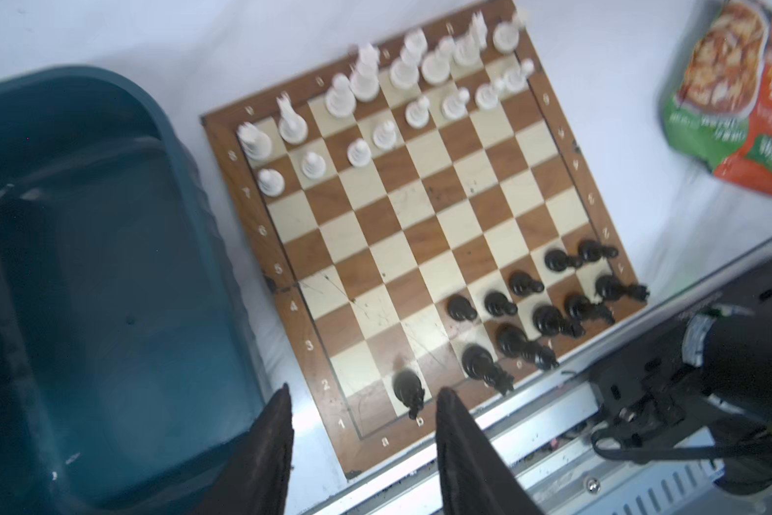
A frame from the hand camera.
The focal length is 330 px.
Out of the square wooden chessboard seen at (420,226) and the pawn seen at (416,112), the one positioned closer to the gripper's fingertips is the square wooden chessboard.
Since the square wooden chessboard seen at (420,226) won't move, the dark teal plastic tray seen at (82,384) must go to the right in the image to meet it.
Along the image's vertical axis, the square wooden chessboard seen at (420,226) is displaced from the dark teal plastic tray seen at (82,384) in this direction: up.
